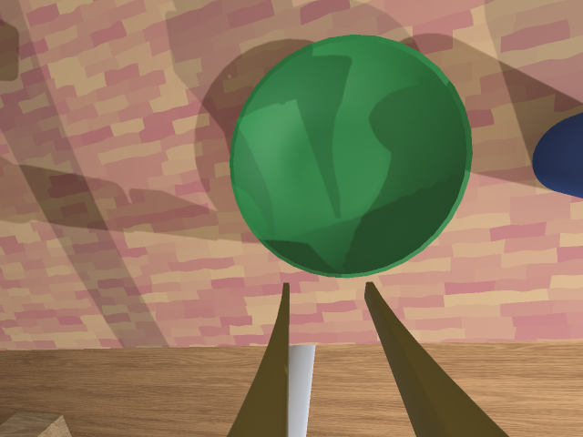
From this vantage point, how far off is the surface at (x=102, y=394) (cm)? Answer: about 140.1 centimeters
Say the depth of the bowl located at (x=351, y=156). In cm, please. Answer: about 17.3 centimeters
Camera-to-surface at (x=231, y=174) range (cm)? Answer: about 16.4 centimeters
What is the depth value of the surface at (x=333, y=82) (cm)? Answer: about 15.6 centimeters
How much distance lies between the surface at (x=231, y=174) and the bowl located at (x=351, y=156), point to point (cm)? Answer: about 9.1 centimeters
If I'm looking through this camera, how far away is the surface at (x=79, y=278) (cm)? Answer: about 25.6 centimeters
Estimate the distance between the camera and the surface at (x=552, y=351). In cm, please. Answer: about 86.9 centimeters
